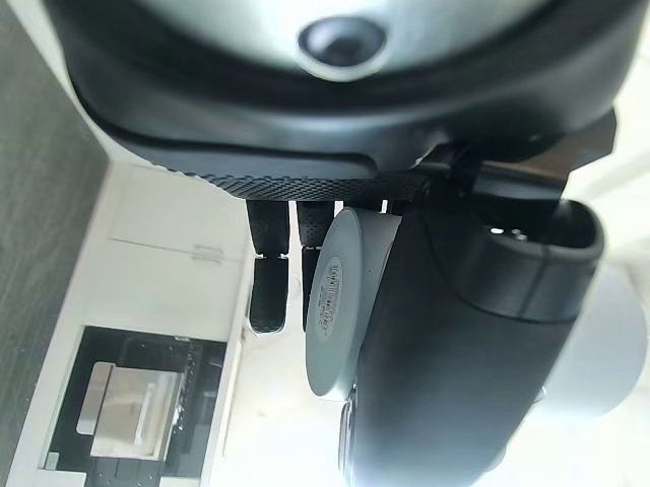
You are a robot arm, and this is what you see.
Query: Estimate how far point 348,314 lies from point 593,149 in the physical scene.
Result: 6.5 cm.
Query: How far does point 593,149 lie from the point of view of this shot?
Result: 5.4 cm.
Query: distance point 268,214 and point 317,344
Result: 6.5 cm.
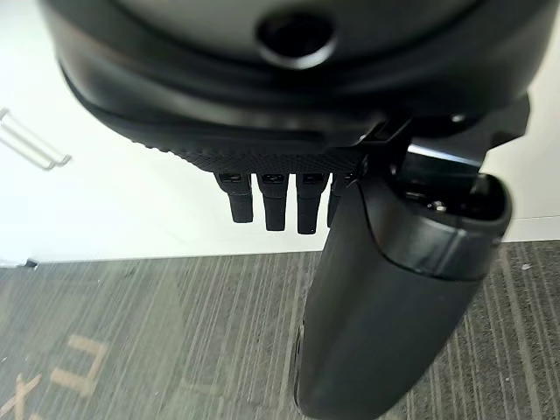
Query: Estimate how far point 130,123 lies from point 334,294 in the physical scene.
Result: 6.2 cm.
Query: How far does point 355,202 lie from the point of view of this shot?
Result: 6.1 cm.
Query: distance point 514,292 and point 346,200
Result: 62.3 cm.
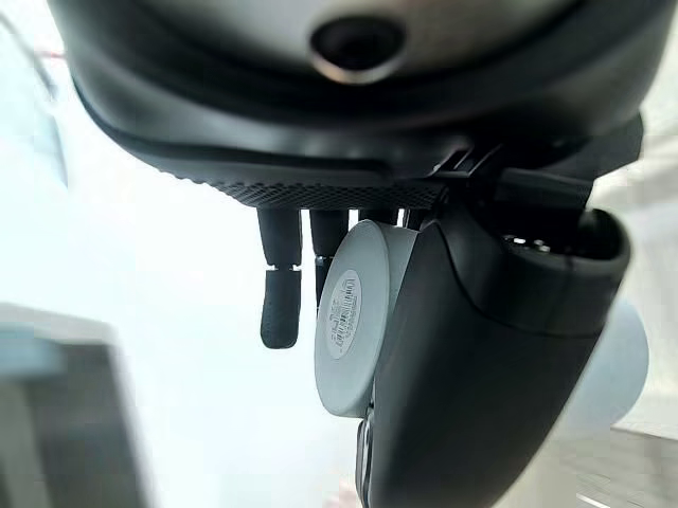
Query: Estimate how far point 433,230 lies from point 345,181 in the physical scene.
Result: 2.0 cm.
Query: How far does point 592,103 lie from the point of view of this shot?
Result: 4.5 cm.
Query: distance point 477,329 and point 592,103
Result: 3.8 cm.
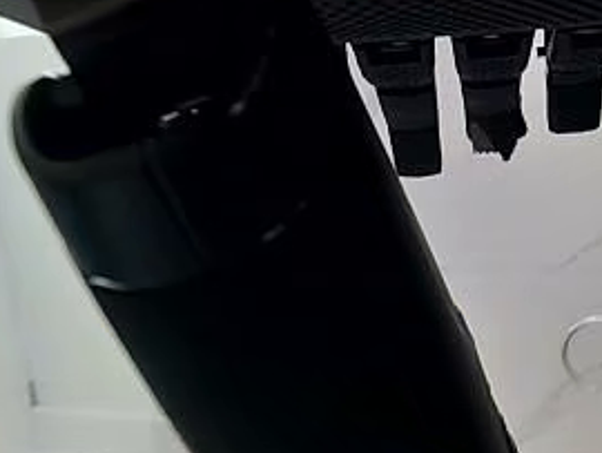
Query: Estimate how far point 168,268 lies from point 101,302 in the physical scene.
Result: 1.0 cm.
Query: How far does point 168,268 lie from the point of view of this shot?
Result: 6.7 cm.
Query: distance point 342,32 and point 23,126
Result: 4.2 cm.
